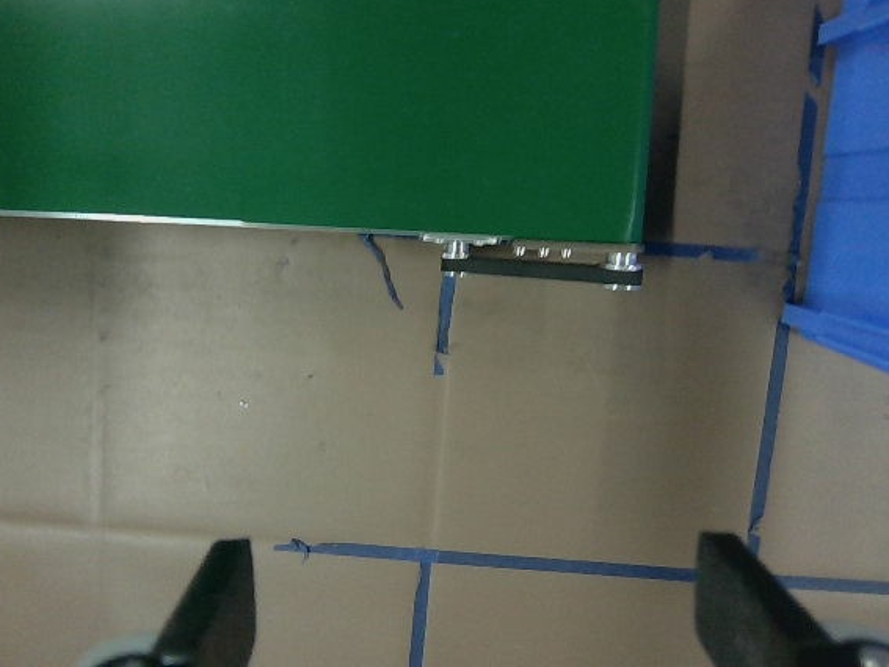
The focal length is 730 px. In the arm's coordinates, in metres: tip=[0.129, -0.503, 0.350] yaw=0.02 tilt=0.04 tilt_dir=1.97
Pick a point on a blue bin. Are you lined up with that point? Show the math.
Blue bin: at (858, 306)
Spot straight below the gripper: (444, 336)
Gap right in the image ≈ 0.245 m
Gap up in the image ≈ 0.022 m
Image right, in the arm's axes = (cos(yaw), sin(yaw)) = (cos(0.02), sin(0.02)) = (1.000, 0.020)
Image up, in the arm's axes = (-sin(yaw), cos(yaw)) = (-0.020, 1.000)
Move = gap right * image right + gap up * image up = 0.245 * (1.000, 0.020) + 0.022 * (-0.020, 1.000) = (0.245, 0.027) m
New position = tip + move = (0.129, -0.503) + (0.245, 0.027) = (0.374, -0.476) m
Distance to move = sqrt(0.245^2 + 0.027^2) = 0.246 m
Lined up (within 0.02 m)? 0.246 >= 0.02, so no
